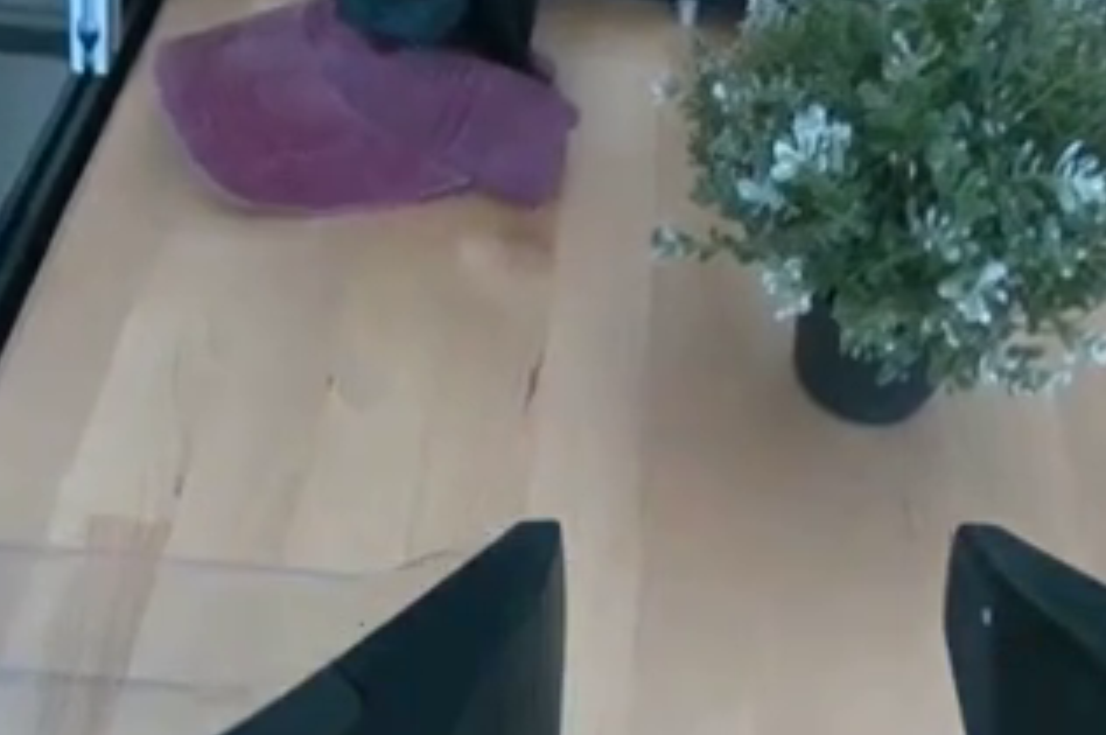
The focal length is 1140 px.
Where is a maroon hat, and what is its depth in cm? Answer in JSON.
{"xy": [330, 120], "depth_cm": 55.0}
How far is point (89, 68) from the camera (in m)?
0.598
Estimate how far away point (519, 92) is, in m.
0.545
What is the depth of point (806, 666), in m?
0.443
